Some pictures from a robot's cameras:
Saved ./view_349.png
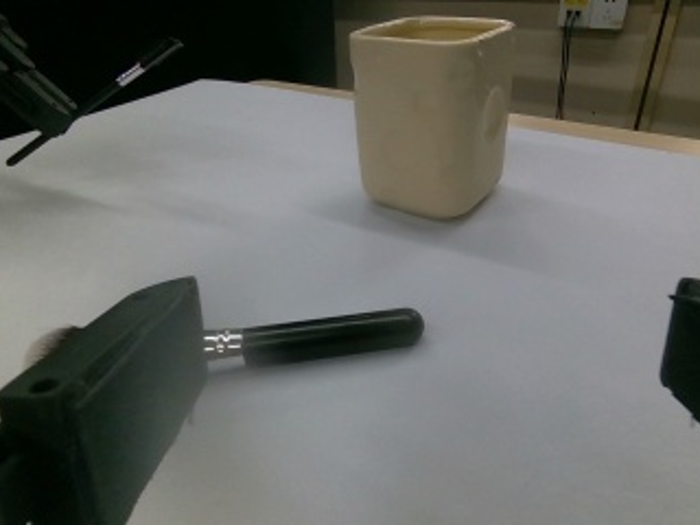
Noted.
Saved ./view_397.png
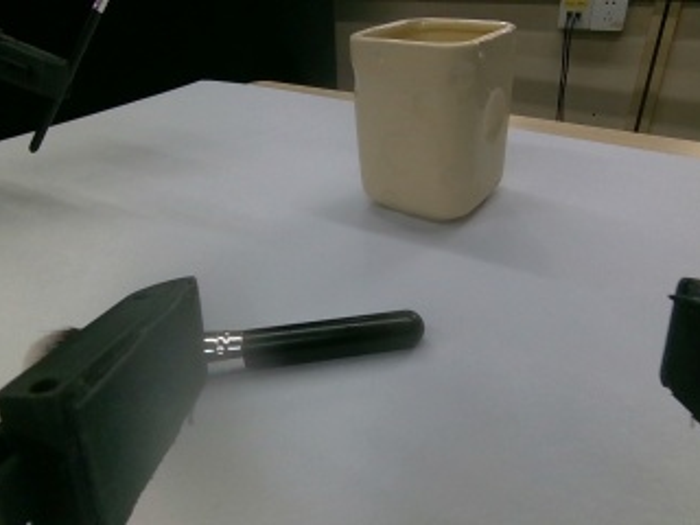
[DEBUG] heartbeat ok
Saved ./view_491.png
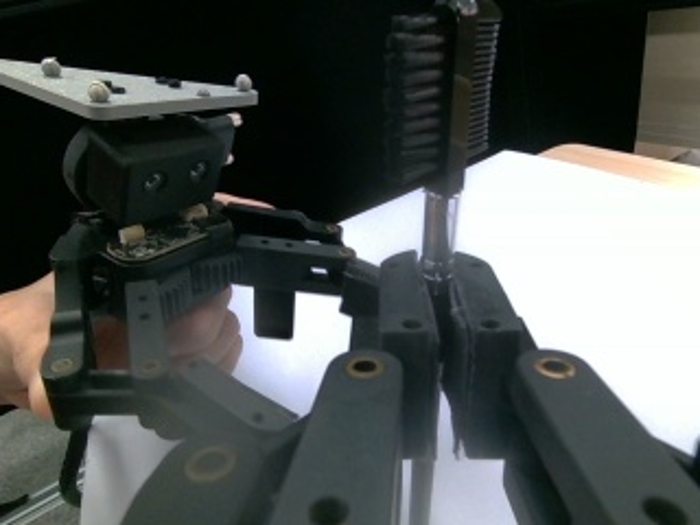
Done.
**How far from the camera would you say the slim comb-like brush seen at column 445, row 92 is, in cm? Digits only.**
8.1

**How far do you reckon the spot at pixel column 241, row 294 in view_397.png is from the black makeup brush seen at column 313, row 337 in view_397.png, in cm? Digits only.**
7.0

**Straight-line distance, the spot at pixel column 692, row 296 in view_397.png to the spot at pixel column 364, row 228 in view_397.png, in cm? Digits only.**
23.5

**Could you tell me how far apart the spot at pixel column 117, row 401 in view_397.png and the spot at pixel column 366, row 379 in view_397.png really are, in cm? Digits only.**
14.5

